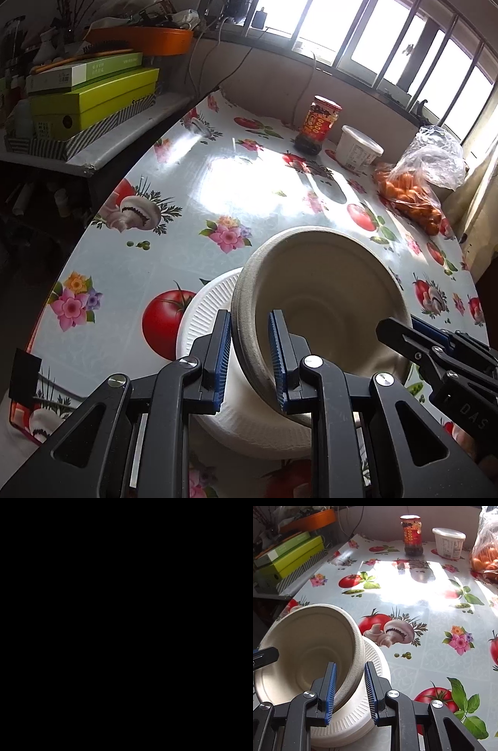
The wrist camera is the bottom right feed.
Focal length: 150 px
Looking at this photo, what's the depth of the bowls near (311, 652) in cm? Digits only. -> 17.2
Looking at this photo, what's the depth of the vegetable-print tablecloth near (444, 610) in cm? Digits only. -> 25.9
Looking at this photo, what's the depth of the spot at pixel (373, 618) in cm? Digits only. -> 27.1
